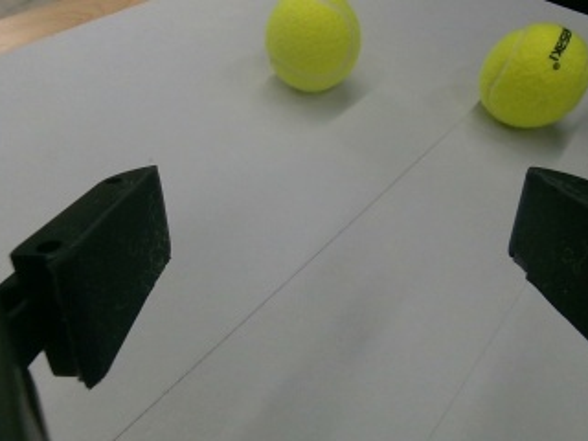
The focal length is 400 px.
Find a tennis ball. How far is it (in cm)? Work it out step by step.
Pixel: (537, 68)
Endpoints: (535, 24), (535, 125)
Apparent size = 125 - 24 = 101 px
Actual size ~ 6.2 cm
Depth = focal length * actual size / apparent size = 400 * 6.2 / 101 = 24.6 cm
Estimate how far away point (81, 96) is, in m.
0.28
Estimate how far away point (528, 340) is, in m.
0.19
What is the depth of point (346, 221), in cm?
22.7
